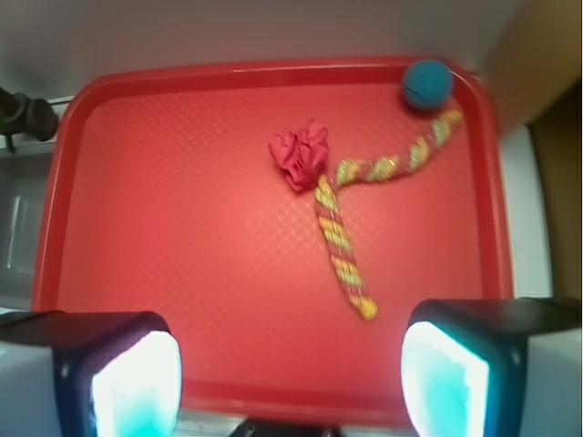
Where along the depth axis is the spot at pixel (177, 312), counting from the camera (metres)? That's 0.248 metres.
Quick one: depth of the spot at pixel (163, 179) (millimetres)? It's about 269 millimetres away.
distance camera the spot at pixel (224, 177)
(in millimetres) The camera is 262 millimetres from the spot at pixel (224, 177).
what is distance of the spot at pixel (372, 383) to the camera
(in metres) It's about 0.221 metres away.
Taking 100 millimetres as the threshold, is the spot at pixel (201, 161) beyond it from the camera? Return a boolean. true
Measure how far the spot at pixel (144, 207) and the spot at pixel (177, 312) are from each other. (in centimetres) Just about 9.8 centimetres.
